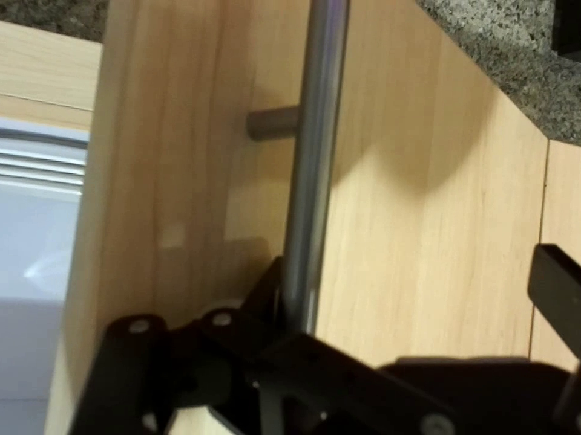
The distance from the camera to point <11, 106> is 32.6 centimetres.
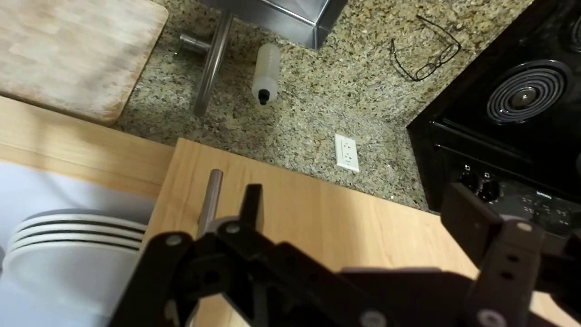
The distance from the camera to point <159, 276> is 9.1 centimetres.
